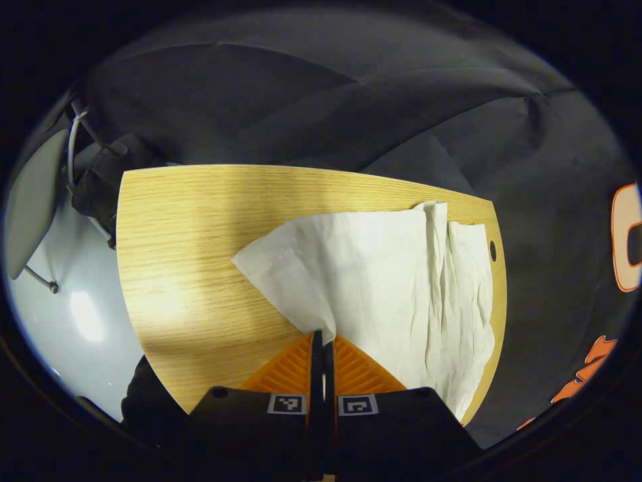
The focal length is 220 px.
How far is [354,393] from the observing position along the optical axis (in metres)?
0.07

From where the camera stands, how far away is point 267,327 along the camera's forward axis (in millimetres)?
140

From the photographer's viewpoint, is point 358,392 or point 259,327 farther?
point 259,327

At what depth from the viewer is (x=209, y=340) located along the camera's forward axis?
117mm

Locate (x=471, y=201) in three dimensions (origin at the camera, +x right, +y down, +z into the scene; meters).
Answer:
(0.329, -0.100, 0.379)

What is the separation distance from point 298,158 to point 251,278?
0.66 meters

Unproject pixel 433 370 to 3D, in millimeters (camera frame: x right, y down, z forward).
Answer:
(154, 202, 214)

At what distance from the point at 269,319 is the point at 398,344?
14.0cm

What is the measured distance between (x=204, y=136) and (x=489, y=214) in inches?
35.55

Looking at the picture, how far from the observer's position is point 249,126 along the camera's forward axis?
0.53 m

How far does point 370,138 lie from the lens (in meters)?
0.56

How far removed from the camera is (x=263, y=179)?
0.16 m

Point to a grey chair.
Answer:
[33, 201]

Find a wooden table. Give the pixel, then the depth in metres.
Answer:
(189, 235), 0.127 metres

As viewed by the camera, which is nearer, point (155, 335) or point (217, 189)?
point (155, 335)

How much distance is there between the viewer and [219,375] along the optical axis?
11.2 cm

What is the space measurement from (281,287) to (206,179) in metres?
0.11

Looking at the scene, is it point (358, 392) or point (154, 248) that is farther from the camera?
point (154, 248)

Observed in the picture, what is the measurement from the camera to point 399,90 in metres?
0.36
